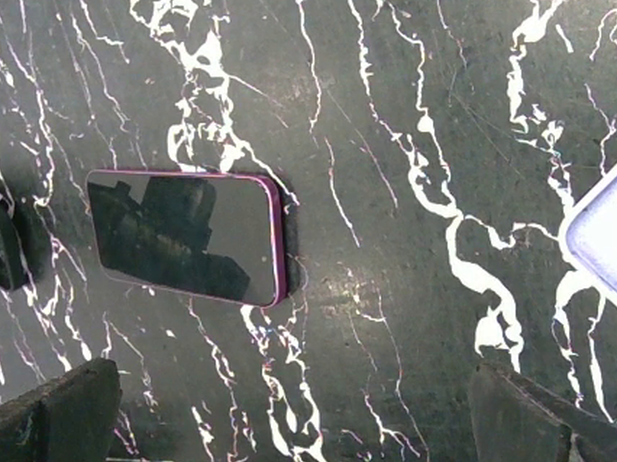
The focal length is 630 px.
Relative to the gripper, how far over to the left or right is the magenta-rimmed phone @ [190, 236] (inches)? Answer in JSON. Count right as positive.
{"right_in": -2.6}
What's the forward offset of the magenta-rimmed phone @ [190, 236] from the fingertips along the tool axis (inches)? Answer in JSON.
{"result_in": 6.9}
